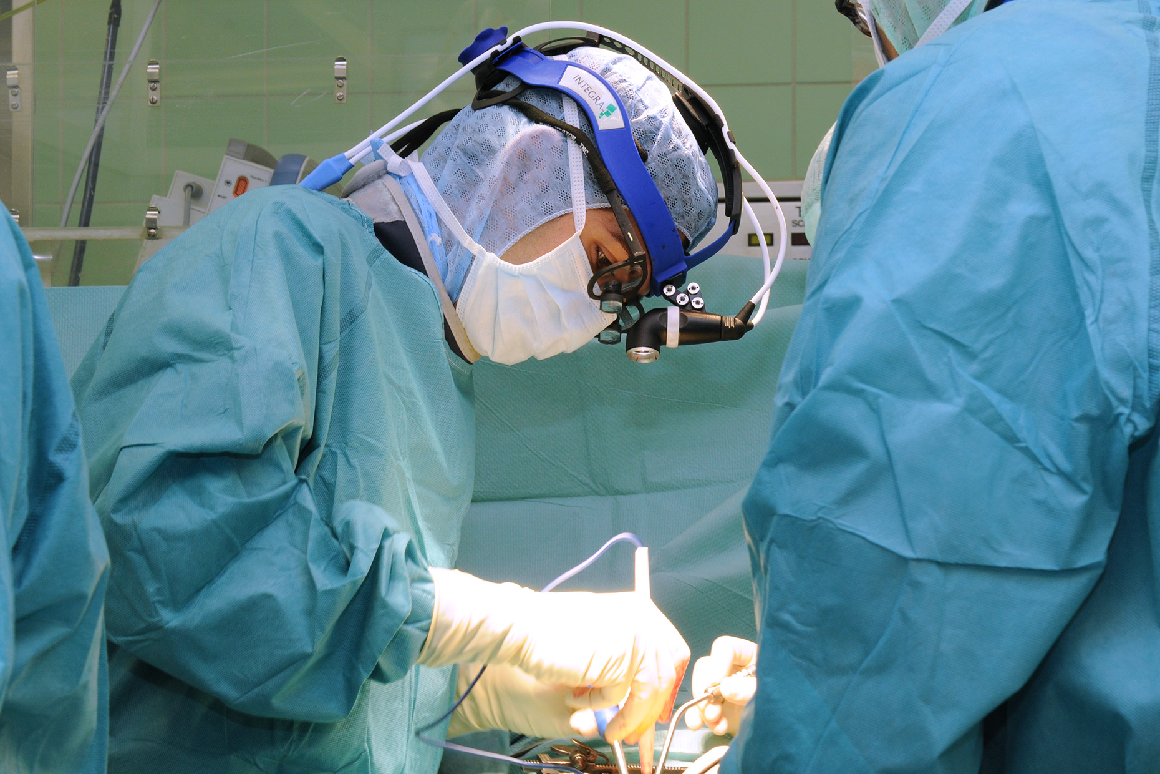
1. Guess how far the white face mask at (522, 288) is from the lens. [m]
1.16 m
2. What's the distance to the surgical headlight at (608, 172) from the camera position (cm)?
114 cm
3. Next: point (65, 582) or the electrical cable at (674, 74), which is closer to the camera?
point (65, 582)
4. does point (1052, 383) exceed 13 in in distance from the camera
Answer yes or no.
yes
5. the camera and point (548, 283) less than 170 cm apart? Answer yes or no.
yes
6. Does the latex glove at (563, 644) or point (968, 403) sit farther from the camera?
the latex glove at (563, 644)
